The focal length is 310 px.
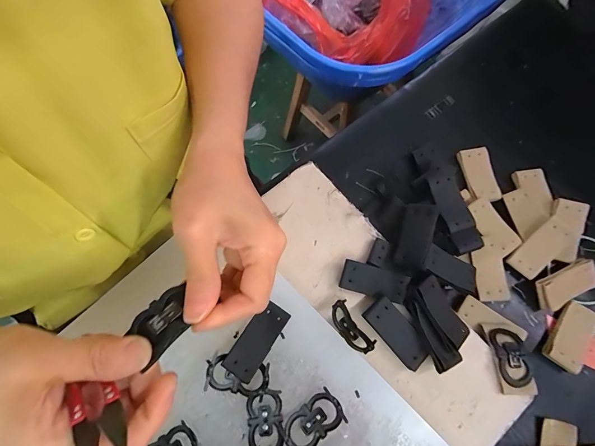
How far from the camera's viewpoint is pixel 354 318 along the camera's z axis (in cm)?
28.5

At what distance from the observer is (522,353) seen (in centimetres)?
27.4

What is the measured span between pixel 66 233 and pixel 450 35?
53.5 centimetres

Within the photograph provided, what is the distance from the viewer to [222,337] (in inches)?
10.26

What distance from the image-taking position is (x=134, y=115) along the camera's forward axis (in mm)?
207

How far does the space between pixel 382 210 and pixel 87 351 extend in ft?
0.899

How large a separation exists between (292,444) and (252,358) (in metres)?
0.066

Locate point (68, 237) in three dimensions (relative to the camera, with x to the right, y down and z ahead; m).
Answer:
(-0.159, 0.010, 0.217)

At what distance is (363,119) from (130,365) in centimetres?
37.4

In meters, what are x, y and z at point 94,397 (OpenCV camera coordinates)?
(-0.117, 0.101, 0.180)

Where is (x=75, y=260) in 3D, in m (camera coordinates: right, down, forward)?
(-0.165, 0.028, 0.231)

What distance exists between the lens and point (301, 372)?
25.4cm

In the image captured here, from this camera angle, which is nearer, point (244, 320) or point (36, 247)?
point (36, 247)

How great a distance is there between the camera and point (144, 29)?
0.609 ft

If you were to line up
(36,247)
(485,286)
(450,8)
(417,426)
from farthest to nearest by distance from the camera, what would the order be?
(450,8), (485,286), (417,426), (36,247)

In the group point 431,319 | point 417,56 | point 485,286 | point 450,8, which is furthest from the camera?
point 450,8

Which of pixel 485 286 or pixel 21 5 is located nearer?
pixel 21 5

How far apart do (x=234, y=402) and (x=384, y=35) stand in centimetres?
60.8

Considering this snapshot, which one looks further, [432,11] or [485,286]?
[432,11]

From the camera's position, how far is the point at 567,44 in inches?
17.51

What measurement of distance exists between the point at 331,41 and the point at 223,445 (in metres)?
0.510

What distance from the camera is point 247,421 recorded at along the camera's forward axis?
0.242m

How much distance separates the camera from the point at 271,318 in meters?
0.263
